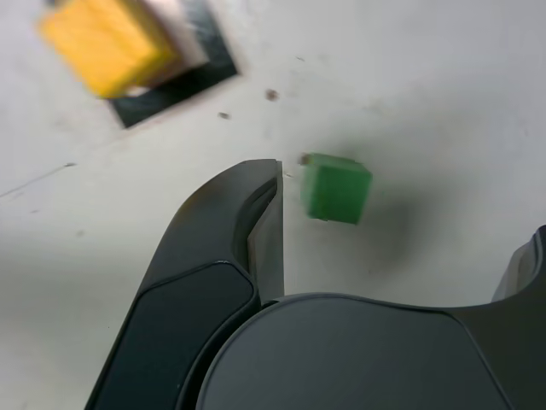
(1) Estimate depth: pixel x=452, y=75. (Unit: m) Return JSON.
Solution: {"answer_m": 0.257}
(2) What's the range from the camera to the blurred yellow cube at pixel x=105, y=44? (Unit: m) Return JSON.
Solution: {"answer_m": 0.177}
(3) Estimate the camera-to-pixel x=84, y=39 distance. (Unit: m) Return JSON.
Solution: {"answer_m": 0.175}
